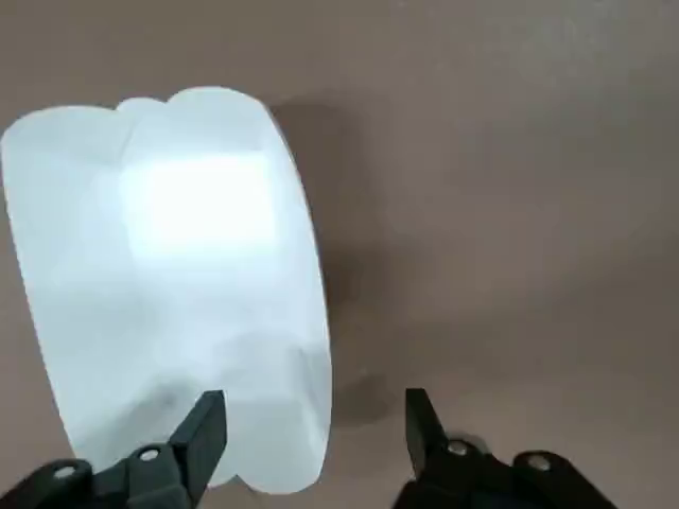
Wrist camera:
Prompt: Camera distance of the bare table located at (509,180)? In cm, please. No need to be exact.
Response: It's roughly 17 centimeters from the lens.

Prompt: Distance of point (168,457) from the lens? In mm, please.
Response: Close to 102 millimeters.

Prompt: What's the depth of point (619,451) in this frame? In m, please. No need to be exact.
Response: Point (619,451) sits about 0.18 meters away.

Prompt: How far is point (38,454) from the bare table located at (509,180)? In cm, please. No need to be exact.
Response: About 27 centimeters apart.

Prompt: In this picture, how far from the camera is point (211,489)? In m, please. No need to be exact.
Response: I'd estimate 0.21 meters.

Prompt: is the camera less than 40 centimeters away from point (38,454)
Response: yep

